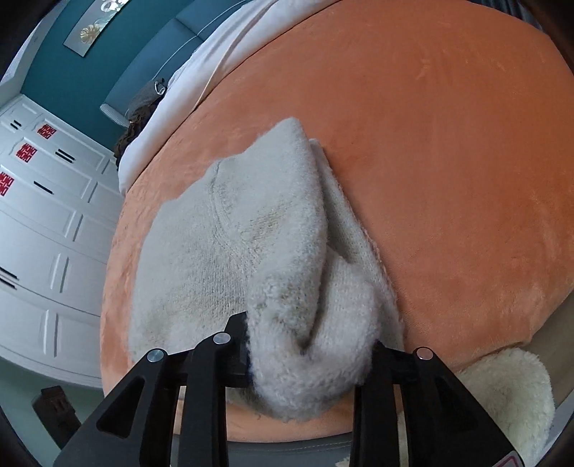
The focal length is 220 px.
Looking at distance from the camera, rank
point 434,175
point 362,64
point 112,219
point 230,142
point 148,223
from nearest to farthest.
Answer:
point 434,175, point 362,64, point 230,142, point 148,223, point 112,219

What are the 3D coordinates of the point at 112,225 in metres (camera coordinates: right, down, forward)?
(-1.412, -0.133, 1.376)

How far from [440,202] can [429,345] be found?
10.6 centimetres

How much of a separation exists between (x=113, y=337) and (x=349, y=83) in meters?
0.777

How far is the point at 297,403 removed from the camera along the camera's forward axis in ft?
0.213

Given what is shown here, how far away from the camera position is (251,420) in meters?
0.163

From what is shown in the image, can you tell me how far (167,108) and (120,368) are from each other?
3.271ft

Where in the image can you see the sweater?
(230, 251)

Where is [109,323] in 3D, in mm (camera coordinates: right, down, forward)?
(-557, 255, 488)

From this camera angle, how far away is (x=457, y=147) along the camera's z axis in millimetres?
143

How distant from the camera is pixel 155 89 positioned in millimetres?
1009

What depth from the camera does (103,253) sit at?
119.9 centimetres

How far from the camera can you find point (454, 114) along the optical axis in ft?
0.499

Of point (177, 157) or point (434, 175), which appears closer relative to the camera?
point (434, 175)

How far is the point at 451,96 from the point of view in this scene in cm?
15.9

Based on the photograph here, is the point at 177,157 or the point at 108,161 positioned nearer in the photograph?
the point at 177,157

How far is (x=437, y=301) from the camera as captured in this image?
0.121m

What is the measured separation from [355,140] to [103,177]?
2.202 m
